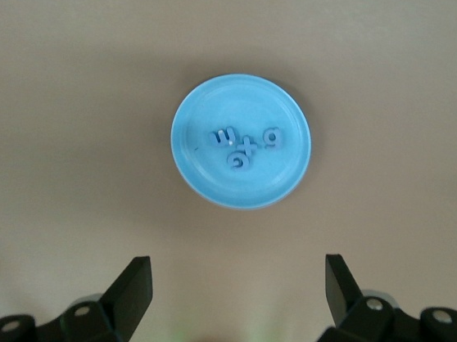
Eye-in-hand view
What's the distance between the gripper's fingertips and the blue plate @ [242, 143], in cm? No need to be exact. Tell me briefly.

31 cm.

